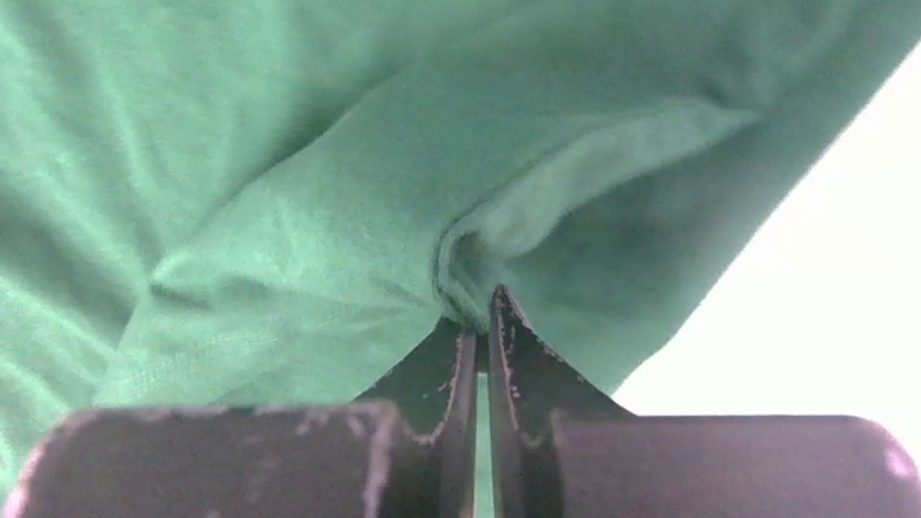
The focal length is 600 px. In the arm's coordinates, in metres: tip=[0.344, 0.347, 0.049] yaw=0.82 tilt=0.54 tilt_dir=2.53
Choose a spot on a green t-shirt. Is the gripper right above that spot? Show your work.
Green t-shirt: at (321, 97)
Where the gripper would land: (485, 278)
Gap right in the image ≈ -0.047 m
Gap up in the image ≈ 0.045 m
Image right, in the arm's axes = (cos(yaw), sin(yaw)) = (cos(0.82), sin(0.82)) = (0.682, 0.731)
Image up, in the arm's axes = (-sin(yaw), cos(yaw)) = (-0.731, 0.682)
Move = gap right * image right + gap up * image up = -0.047 * (0.682, 0.731) + 0.045 * (-0.731, 0.682) = (-0.065, -0.004) m
New position = tip + move = (0.344, 0.347) + (-0.065, -0.004) = (0.279, 0.343) m
Distance to move = sqrt((-0.065)^2 + (-0.004)^2) = 0.065 m
Lined up (within 0.02 m)? 0.065 >= 0.02, so no
